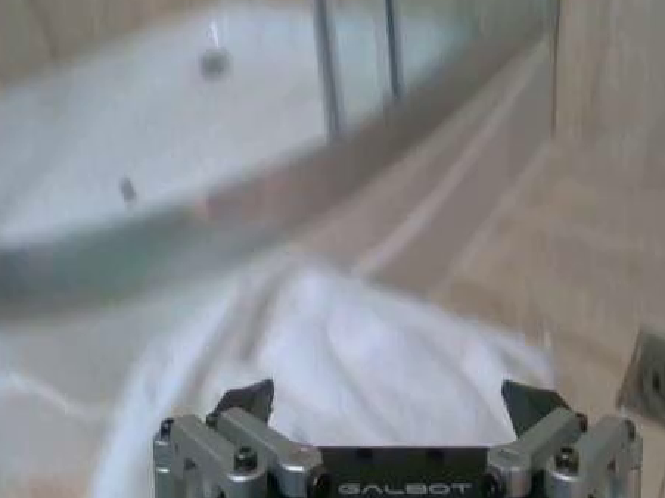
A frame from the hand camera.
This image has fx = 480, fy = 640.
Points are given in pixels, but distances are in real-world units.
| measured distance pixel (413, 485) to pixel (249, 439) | 0.051 m |
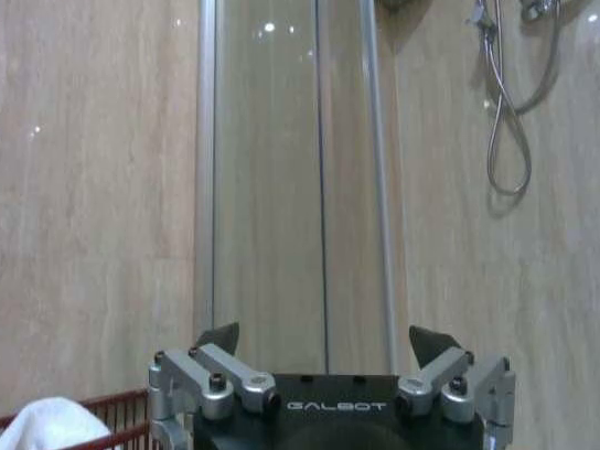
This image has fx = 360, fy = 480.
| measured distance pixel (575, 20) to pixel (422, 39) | 0.513 m |
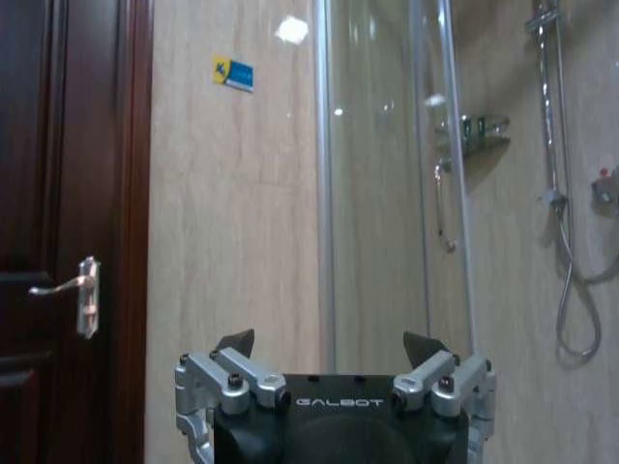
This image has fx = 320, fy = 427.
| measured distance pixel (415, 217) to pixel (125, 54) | 0.788 m |
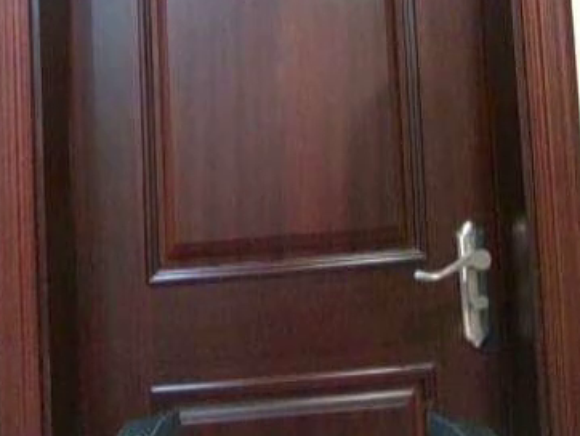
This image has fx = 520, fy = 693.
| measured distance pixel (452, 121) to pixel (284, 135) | 0.274 m |
